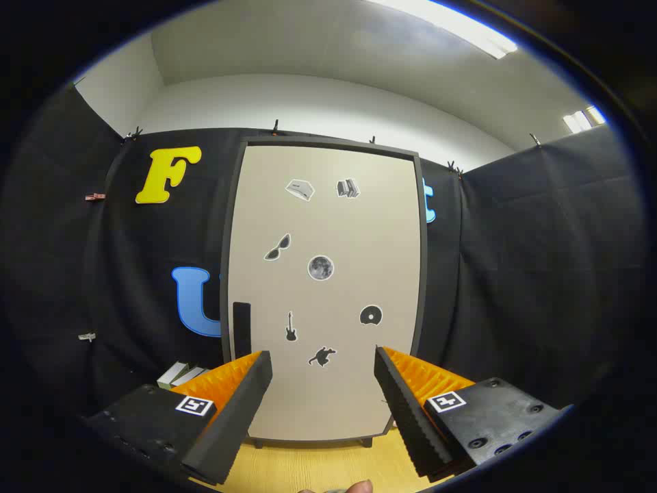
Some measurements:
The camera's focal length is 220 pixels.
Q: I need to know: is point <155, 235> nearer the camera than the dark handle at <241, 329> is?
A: nope
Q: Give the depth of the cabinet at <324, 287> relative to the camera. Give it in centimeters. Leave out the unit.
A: 37.4
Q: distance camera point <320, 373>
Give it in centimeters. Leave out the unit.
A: 35.5
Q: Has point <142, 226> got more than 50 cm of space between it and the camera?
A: yep
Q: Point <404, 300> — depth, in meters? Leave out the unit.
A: 0.385
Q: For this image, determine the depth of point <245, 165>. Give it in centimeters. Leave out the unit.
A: 38.4
